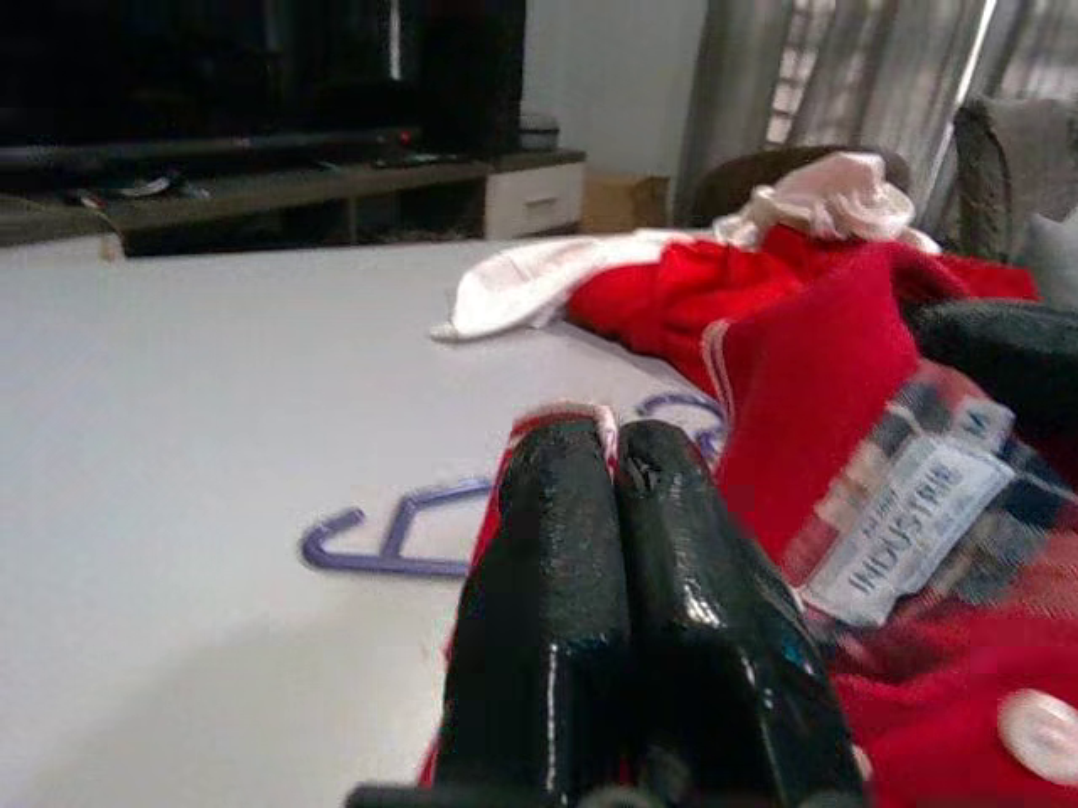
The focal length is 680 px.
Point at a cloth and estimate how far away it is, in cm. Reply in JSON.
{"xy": [839, 197], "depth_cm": 51.5}
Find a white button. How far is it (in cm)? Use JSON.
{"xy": [1038, 724], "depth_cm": 10.2}
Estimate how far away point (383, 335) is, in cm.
49.1
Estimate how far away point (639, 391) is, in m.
0.429
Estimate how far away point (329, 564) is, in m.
0.265
